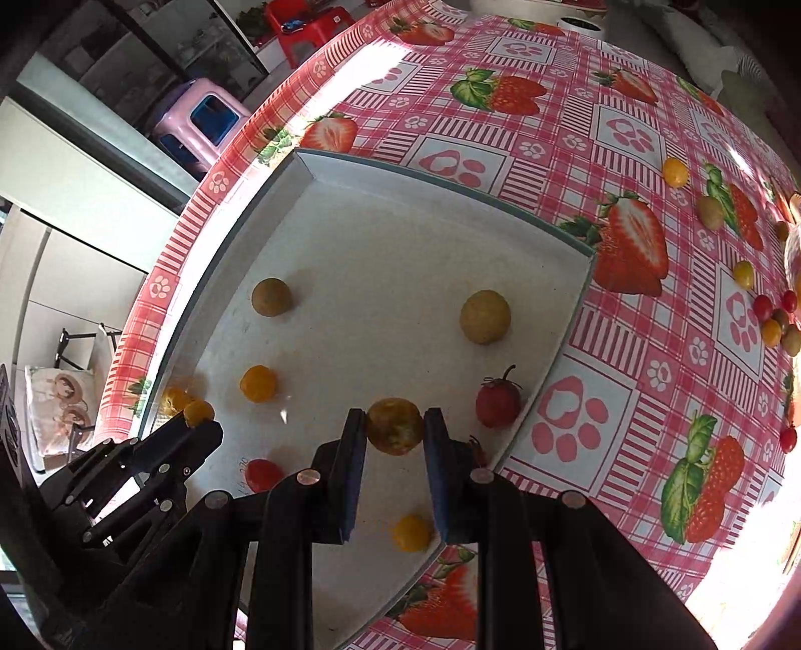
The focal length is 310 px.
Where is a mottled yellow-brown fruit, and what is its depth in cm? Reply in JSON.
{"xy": [394, 425], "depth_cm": 10.8}
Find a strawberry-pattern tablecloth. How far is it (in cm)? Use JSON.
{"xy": [625, 150], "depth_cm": 15.4}
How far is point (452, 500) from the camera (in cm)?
7.1
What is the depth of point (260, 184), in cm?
21.2
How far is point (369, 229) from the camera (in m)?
0.188
